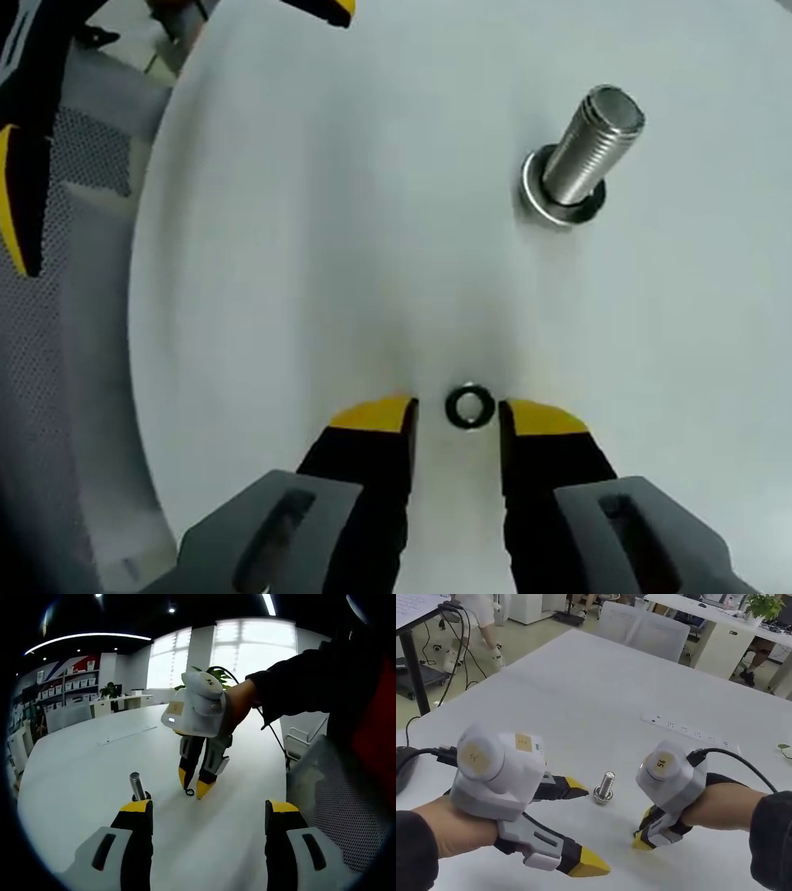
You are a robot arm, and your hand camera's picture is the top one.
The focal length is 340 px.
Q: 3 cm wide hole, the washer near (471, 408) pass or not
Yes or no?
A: yes
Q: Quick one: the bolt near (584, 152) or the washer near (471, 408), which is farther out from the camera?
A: washer
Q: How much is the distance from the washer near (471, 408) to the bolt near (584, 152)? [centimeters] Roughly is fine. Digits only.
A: 10
